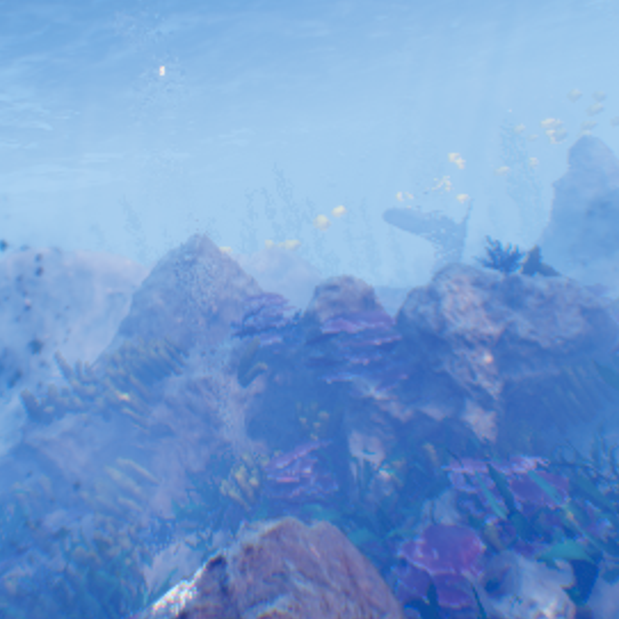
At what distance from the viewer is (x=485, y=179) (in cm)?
5264

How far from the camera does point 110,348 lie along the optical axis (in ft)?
45.1

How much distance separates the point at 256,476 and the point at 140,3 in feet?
56.7

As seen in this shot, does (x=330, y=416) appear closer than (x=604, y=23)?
Yes

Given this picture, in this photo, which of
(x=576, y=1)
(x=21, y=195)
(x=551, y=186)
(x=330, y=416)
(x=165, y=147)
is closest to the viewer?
(x=330, y=416)

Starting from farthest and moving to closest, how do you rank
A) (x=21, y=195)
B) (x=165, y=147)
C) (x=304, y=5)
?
(x=21, y=195)
(x=165, y=147)
(x=304, y=5)

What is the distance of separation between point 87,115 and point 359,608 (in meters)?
35.1

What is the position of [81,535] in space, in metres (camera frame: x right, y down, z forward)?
(-3.20, 2.98, 10.69)

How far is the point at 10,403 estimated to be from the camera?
2010 cm

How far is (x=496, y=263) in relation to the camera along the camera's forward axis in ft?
35.9

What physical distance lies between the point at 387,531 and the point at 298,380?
307cm

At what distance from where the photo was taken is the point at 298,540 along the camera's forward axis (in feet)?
20.2

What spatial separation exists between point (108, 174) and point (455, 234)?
43.8 meters

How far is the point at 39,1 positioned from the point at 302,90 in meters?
25.3

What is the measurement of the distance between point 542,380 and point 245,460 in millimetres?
4229

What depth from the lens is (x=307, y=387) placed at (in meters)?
11.6

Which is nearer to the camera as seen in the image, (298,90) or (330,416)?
(330,416)

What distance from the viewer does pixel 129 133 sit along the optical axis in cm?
4426

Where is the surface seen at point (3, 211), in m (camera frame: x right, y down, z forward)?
(-30.37, -9.79, 69.36)

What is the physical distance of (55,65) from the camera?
26427mm

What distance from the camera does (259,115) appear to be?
4893cm

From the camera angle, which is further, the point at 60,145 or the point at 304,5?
the point at 60,145

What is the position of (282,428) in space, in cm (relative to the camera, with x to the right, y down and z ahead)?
(-47, 165, 1159)
